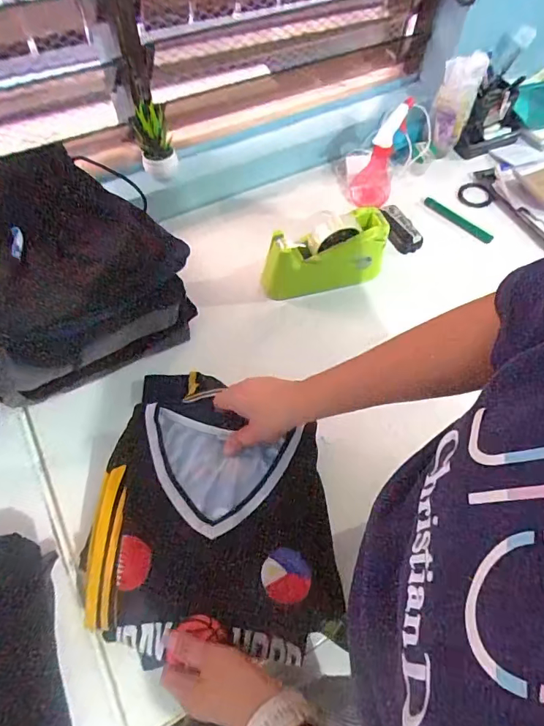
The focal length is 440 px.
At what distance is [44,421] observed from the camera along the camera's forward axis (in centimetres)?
60.9

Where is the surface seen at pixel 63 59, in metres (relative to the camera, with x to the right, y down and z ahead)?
(-0.335, -0.486, 0.714)

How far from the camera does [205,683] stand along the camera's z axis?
1.302ft

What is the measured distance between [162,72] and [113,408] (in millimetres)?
597

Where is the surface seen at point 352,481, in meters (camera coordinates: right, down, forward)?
(0.116, 0.170, 0.638)

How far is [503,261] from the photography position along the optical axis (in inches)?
31.28

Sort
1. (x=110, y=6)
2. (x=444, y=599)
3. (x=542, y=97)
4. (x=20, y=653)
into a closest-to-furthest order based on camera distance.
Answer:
1. (x=444, y=599)
2. (x=20, y=653)
3. (x=110, y=6)
4. (x=542, y=97)

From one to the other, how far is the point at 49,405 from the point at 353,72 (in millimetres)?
845

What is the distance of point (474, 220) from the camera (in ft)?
2.774

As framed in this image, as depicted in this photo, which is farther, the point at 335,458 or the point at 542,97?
the point at 542,97

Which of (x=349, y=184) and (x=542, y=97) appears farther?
(x=542, y=97)

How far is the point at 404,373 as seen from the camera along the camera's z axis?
0.437 meters

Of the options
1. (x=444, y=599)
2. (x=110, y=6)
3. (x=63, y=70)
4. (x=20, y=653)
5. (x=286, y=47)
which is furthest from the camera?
(x=286, y=47)

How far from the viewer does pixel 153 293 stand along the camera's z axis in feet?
2.026

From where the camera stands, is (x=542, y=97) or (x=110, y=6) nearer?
(x=110, y=6)

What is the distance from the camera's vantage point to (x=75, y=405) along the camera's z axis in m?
0.616

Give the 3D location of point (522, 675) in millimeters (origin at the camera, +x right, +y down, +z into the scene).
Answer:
(100, 124, 177)

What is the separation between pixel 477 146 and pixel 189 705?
3.406 ft

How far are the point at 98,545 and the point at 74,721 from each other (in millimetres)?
166

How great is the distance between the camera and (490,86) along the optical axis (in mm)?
921

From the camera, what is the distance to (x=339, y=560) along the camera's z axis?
539 millimetres

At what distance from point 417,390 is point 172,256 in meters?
0.368

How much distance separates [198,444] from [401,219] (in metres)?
0.557
